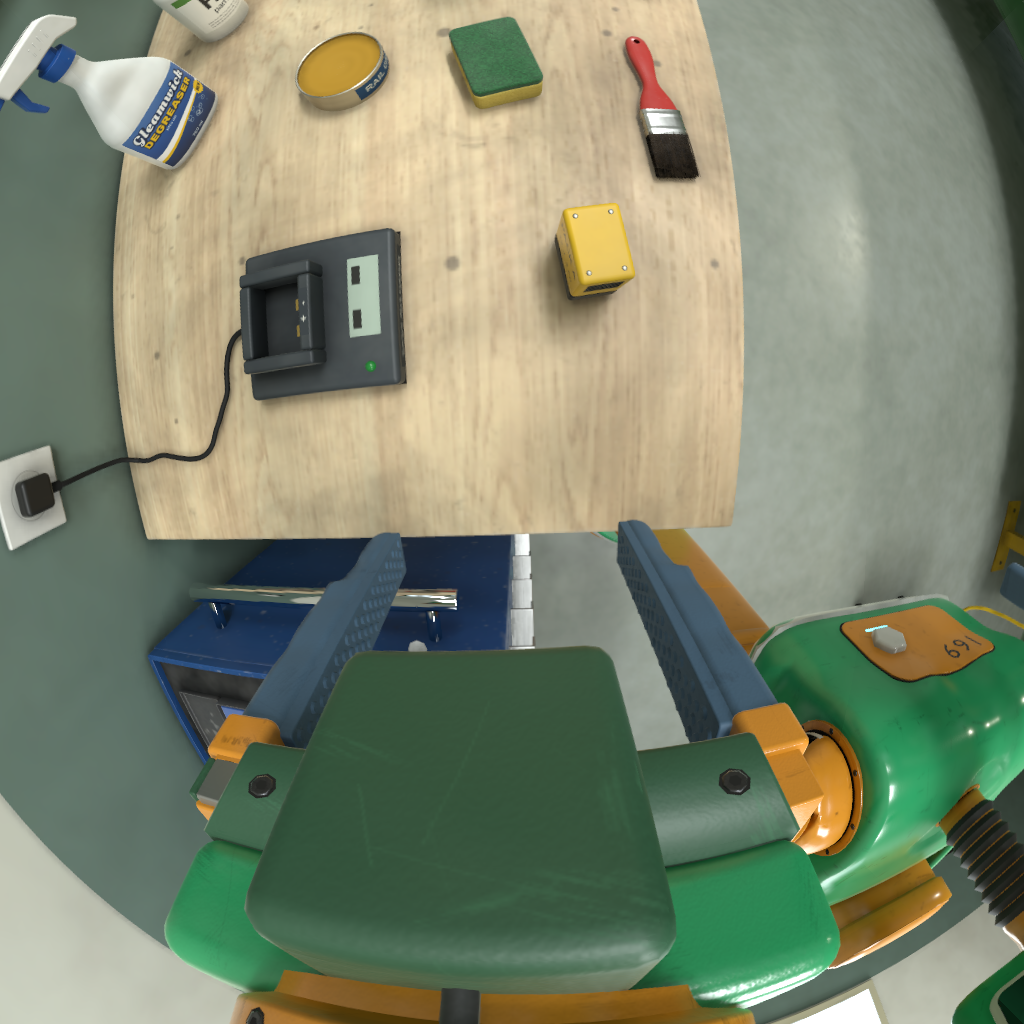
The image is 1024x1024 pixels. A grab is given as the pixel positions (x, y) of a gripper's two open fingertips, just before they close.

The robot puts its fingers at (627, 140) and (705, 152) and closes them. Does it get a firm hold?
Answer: Yes

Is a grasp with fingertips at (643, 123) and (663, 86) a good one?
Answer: No

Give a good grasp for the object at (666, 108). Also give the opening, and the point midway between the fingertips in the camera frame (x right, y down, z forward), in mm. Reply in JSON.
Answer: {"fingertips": [[624, 103], [681, 104]], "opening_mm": 58, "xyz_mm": [134, -387, 289]}

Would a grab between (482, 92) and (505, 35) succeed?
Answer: No

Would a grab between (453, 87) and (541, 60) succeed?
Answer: Yes

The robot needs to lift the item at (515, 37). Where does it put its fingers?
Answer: [[451, 78], [539, 57]]

